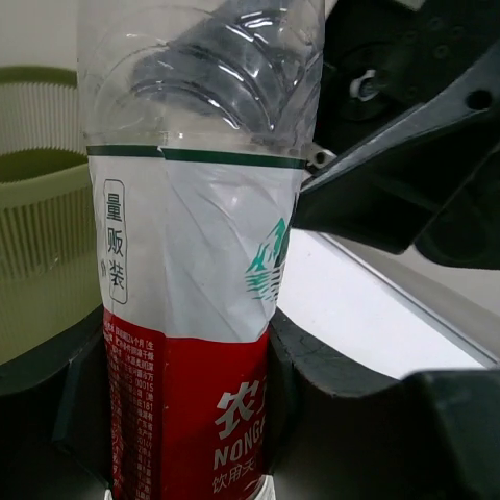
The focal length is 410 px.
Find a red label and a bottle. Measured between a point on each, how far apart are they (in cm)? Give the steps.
Red label: pixel (186, 395), depth ≈ 8.8 cm
Bottle: pixel (200, 89), depth ≈ 7.8 cm
Gap across the image ≈ 6.2 cm
Depth gap = 8.8 - 7.8 = 1.0 cm
Distance = sqrt(gap across the image^2 + depth gap^2) = sqrt(6.2^2 + 1.0^2) = 6.3 cm
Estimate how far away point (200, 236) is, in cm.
8.2
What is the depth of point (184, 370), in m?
0.087
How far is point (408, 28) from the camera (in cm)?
17.7
